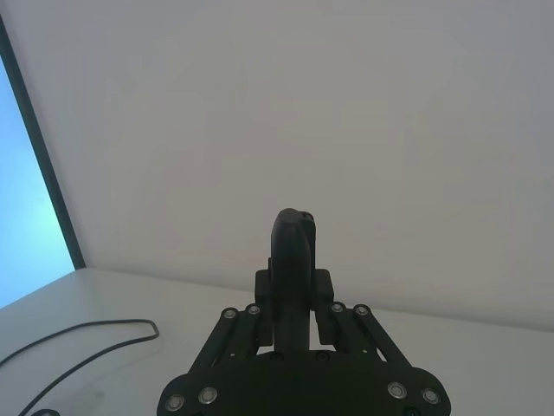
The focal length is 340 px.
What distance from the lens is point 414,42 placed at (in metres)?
0.396

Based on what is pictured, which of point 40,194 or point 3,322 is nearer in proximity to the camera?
point 3,322

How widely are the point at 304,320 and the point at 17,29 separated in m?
0.771

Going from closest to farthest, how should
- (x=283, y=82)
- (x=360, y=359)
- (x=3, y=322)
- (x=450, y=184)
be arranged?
(x=360, y=359)
(x=450, y=184)
(x=283, y=82)
(x=3, y=322)

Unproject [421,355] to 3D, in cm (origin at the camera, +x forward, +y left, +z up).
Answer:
(40.5, -17.2, -17.7)

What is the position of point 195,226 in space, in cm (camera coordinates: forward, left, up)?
(62.3, 15.3, -3.4)

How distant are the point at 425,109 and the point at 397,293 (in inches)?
10.64

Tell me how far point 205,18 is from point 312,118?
0.684ft

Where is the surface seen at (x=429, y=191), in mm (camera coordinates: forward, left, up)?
(448, -200, 21)

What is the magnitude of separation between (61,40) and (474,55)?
64.8cm

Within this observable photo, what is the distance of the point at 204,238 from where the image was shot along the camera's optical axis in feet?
2.048

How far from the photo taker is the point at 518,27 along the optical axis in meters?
0.358

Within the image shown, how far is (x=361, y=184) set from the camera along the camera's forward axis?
0.479 metres

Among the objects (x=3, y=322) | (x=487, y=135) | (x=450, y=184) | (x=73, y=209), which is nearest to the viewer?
(x=487, y=135)

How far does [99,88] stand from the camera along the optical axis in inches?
23.49

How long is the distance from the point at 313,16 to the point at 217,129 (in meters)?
0.213

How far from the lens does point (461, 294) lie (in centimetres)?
47.9

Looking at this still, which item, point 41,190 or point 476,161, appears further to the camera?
point 41,190

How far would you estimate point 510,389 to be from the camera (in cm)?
35.0

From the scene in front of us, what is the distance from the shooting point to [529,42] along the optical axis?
359 mm

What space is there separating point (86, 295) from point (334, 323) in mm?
628

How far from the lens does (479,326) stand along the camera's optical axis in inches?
17.57

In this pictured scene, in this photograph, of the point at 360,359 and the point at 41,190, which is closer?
the point at 360,359
